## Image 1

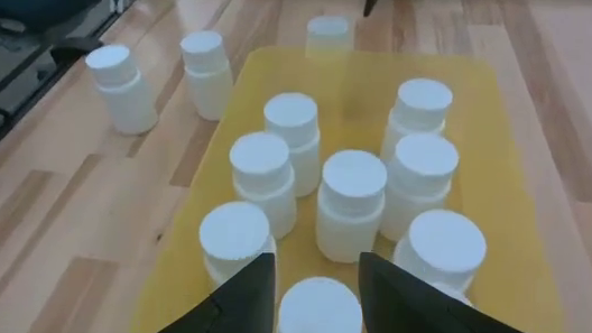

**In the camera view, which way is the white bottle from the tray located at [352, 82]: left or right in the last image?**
left

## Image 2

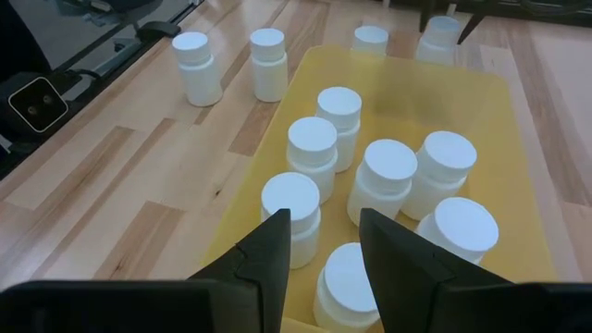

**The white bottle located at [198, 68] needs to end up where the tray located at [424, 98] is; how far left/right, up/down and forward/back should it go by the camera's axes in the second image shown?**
23.2 centimetres right, 2.9 centimetres down, 0.5 centimetres forward

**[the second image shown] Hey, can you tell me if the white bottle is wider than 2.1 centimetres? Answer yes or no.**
yes

